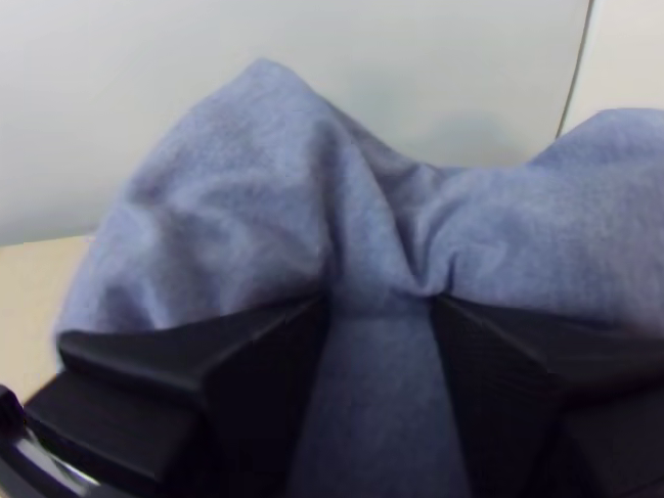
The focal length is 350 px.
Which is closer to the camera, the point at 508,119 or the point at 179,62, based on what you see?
the point at 179,62

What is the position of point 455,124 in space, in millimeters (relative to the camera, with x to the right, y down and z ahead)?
(156, -159, 409)

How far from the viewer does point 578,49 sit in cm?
32.4

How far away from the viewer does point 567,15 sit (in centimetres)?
28.6

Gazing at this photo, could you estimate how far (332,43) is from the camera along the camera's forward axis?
12.31 inches

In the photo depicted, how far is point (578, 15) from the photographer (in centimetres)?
28.4

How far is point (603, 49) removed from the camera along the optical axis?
30.5 cm

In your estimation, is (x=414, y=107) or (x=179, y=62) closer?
(x=179, y=62)

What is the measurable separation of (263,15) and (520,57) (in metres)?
0.305

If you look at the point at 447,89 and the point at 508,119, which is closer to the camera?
the point at 447,89

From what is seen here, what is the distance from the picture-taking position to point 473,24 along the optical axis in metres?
0.302

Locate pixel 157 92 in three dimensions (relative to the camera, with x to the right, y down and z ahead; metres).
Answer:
(-0.199, -0.163, 0.324)

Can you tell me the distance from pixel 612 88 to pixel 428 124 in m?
0.300

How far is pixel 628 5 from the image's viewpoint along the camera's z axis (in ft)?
0.798

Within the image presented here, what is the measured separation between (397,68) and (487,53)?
0.369 ft

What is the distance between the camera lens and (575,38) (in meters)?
0.311

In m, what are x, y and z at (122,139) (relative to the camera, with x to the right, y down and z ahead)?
(-0.261, -0.123, 0.359)

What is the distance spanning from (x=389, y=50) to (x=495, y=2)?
136mm

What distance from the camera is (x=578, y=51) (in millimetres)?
326

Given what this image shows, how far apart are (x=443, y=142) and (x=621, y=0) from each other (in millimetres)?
332

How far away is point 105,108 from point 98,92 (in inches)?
0.91
